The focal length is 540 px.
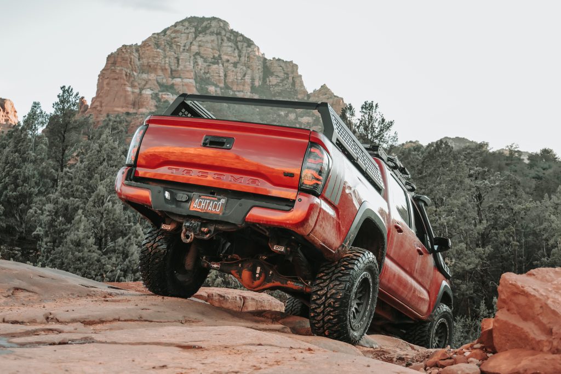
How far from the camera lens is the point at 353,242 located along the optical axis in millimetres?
5184

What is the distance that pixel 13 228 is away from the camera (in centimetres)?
2186

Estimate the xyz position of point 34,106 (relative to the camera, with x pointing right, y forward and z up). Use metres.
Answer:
(-16.02, 35.44, 5.25)

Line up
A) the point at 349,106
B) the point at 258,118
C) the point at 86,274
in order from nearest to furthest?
the point at 258,118
the point at 86,274
the point at 349,106

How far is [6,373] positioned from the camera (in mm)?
2076

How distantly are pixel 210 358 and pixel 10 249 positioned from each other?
18102 mm

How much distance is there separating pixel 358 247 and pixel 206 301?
2.65 m

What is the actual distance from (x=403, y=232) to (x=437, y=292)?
1.63m

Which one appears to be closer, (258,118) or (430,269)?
(258,118)

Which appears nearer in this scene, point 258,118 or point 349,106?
point 258,118

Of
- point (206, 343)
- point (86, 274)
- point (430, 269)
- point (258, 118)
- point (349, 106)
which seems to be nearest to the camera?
point (206, 343)

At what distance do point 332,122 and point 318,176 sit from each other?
1.97 ft

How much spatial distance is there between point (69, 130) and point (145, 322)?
32.8 meters

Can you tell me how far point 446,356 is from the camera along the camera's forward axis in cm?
384

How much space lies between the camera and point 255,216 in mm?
3822

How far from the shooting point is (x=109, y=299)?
5.26 m

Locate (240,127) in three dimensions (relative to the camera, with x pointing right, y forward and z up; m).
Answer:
(-0.30, 4.08, 0.44)

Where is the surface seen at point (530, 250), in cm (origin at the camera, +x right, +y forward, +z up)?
(994, 2166, -253)

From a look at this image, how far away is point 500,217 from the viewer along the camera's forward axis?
2394 centimetres

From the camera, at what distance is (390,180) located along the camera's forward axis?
5.78m

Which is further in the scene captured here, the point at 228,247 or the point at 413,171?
the point at 413,171

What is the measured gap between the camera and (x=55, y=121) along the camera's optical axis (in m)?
34.0

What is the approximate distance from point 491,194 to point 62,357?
2901cm
